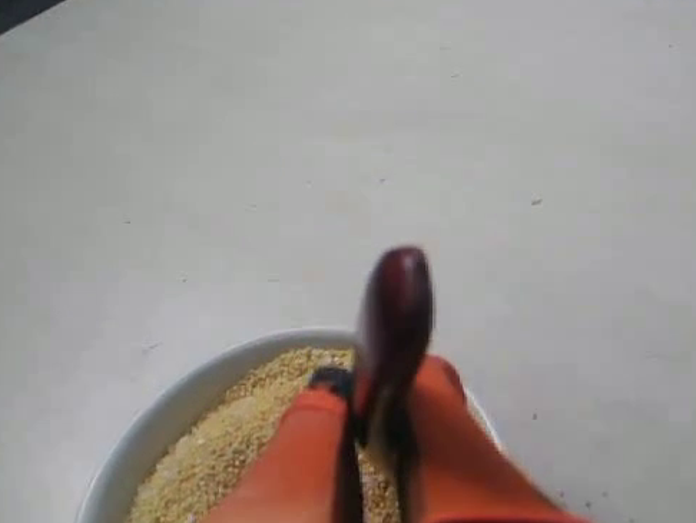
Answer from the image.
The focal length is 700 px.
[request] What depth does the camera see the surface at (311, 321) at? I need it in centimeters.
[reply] 32.6 centimeters
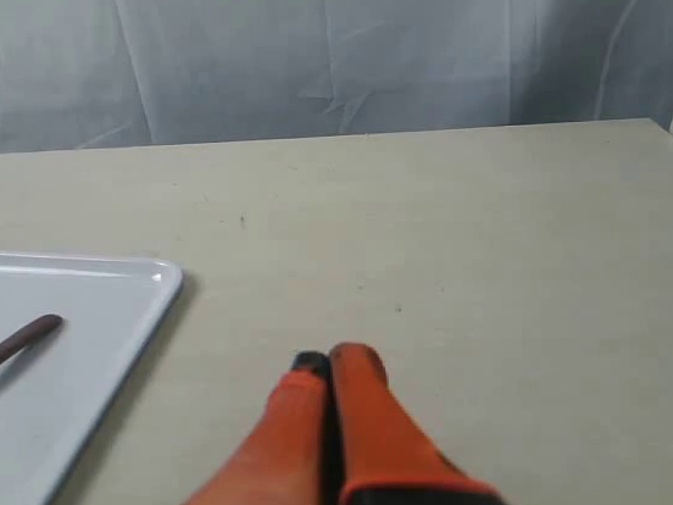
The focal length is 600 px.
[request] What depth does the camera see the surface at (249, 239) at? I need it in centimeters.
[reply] 50.9 centimeters
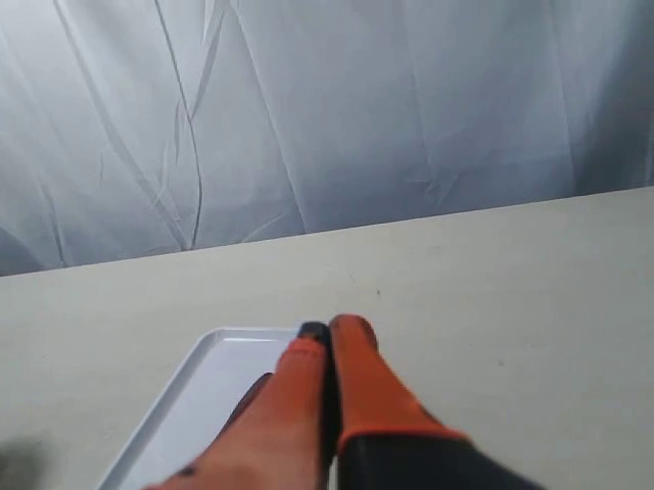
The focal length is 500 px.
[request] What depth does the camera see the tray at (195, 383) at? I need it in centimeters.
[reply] 58.1 centimeters
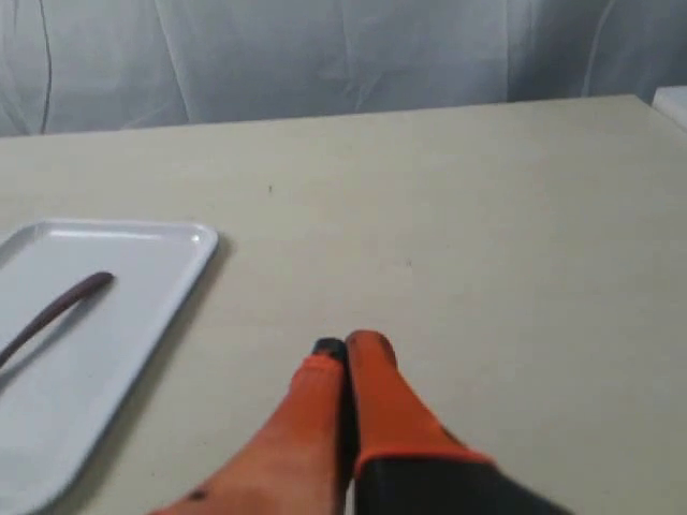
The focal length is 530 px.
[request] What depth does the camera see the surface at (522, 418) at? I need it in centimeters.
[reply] 30.4 centimeters
